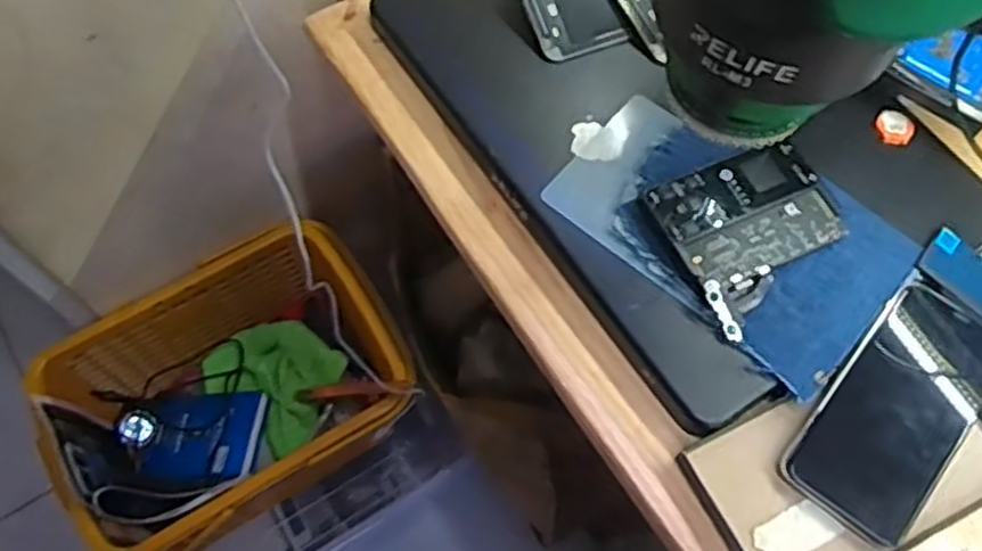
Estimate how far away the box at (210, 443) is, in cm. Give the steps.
Edges: (136, 453), (259, 452)
True span ≈ 14.2 cm
Span in pixels = sqrt((259 - 136)^2 + (453 - 452)^2) = 123 px
Focal length ≈ 820 px
Distance = focal length * true span / span in pixels = 820 * 14.2 / 123 = 94.7 cm
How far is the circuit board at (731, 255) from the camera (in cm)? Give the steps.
Edges: (650, 188), (743, 341)
True span ≈ 10.9 cm
Span in pixels = sqrt((743 - 650)^2 + (341 - 188)^2) = 179 px
Distance = focal length * true span / span in pixels = 820 * 10.9 / 179 = 49.9 cm
